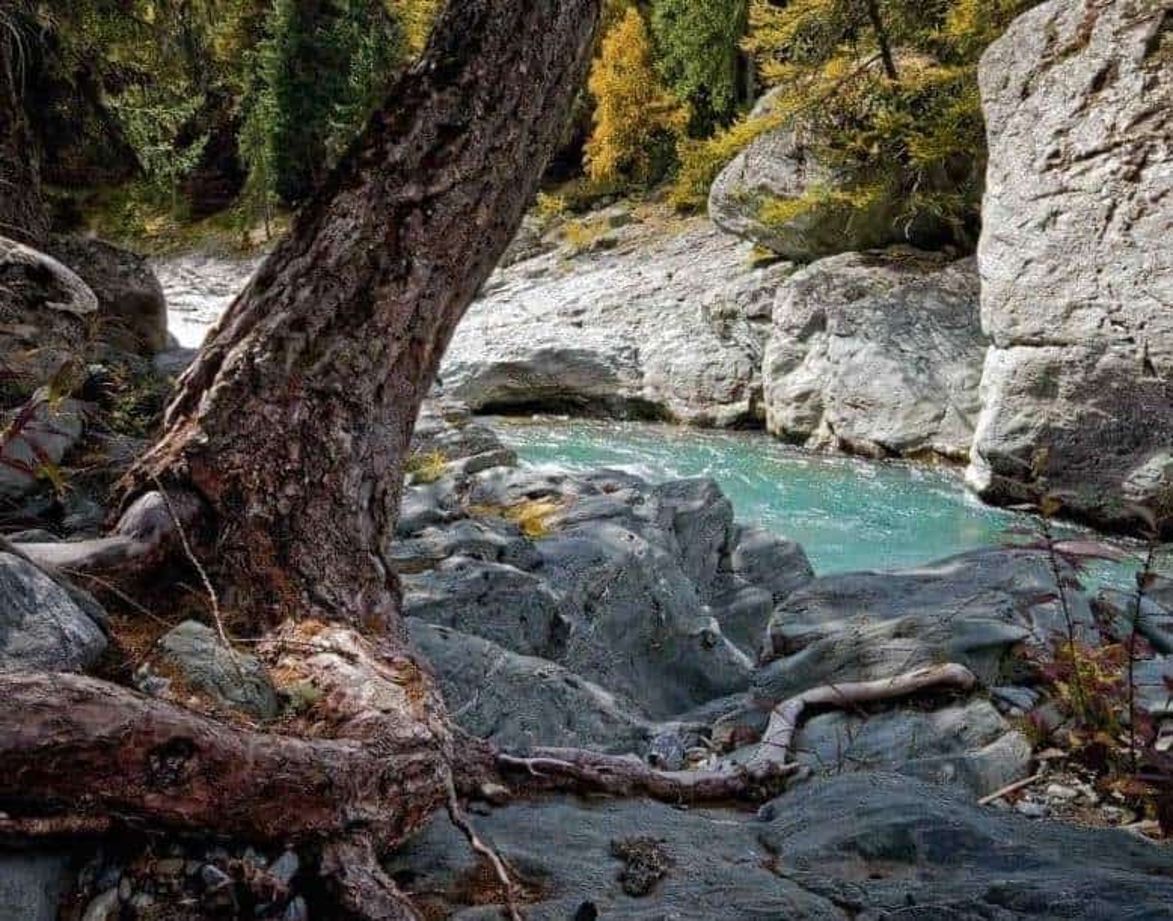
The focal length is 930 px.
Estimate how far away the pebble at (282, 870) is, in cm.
195.7
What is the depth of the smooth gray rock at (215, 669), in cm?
234.4
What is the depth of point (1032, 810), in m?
3.36
